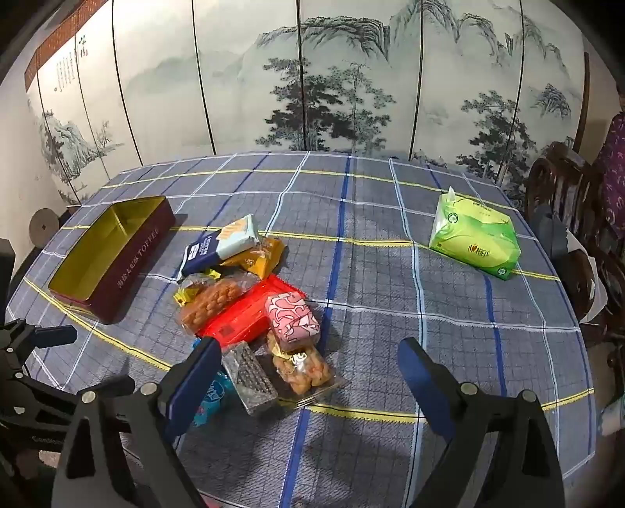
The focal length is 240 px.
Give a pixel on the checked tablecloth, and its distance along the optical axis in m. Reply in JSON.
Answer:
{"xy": [371, 242], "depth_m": 0.317}

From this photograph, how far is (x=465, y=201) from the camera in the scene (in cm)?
28.1

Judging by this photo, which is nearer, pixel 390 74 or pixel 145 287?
pixel 145 287

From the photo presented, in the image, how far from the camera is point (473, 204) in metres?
0.27

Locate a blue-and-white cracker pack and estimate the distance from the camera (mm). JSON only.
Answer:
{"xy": [222, 244], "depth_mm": 268}

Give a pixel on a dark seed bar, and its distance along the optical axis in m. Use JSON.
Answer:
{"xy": [250, 375], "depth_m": 0.171}

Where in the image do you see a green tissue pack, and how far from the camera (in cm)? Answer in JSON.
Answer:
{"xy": [474, 242], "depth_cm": 25.7}

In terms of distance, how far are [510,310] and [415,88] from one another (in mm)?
965

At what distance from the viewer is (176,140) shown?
1.00 m

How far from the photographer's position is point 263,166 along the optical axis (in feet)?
1.69

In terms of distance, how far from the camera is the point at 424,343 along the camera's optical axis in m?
0.21

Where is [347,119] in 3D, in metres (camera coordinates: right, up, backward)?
(0.169, 0.638, -0.863)

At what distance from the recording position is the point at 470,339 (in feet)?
0.69

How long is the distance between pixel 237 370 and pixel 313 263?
0.539ft

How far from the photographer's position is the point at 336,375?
200 millimetres

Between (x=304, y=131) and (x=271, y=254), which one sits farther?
(x=304, y=131)

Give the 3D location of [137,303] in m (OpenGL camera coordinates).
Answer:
(-0.226, -0.043, -0.258)

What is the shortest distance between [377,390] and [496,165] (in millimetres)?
1241

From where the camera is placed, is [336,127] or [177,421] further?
[336,127]

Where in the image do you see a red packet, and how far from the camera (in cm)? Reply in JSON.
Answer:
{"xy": [242, 313], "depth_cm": 22.9}

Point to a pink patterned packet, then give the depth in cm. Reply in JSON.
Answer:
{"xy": [293, 318], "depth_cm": 19.0}

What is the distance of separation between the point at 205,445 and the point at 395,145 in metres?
1.17

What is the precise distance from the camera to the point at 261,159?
0.55 m
